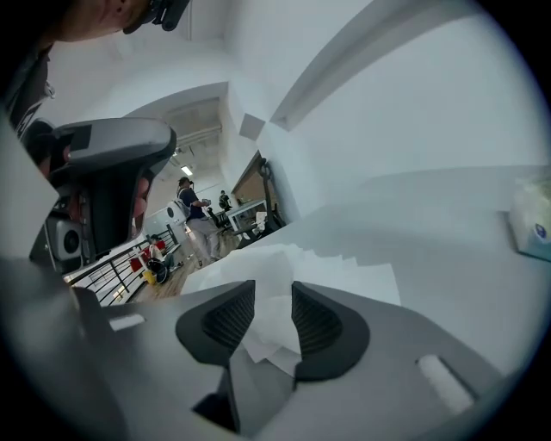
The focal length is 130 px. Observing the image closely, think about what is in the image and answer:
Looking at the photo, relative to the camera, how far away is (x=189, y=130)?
2693 mm

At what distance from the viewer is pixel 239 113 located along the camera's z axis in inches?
41.46

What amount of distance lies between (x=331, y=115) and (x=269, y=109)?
0.571 metres

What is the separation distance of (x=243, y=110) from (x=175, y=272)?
136.79 inches

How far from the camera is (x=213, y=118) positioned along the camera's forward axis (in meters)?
2.644

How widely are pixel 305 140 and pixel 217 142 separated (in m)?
4.271

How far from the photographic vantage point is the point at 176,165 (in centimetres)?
368.4

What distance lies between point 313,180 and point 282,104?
68.6 centimetres

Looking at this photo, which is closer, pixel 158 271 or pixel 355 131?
pixel 355 131

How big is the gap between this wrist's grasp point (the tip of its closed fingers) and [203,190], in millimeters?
6403

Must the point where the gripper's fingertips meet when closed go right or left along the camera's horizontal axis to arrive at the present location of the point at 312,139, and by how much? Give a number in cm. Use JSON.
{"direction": "right", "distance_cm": 31.5}

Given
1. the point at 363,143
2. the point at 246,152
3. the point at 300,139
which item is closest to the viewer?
the point at 363,143

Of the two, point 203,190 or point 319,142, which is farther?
point 203,190

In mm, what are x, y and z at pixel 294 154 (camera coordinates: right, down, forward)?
(195, -586, 1127)

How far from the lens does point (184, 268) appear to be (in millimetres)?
2616

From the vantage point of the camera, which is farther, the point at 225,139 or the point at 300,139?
the point at 225,139

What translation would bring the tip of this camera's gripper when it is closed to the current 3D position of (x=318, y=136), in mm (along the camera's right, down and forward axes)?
(339, -661, 746)

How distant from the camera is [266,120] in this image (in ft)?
3.372

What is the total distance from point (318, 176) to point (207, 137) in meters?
3.357

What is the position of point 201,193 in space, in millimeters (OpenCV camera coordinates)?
(-3354, -1120, 5474)

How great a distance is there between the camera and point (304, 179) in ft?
3.872

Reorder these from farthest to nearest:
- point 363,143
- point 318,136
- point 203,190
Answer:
point 203,190 → point 318,136 → point 363,143

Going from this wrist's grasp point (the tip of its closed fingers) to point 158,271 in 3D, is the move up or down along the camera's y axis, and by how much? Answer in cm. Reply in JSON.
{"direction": "down", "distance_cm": 121.4}

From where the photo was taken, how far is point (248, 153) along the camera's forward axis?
6.527 feet

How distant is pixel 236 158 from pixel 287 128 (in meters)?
2.004

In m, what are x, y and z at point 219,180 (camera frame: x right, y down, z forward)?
(-2.495, -1.726, 5.639)

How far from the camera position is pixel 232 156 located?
115.44 inches
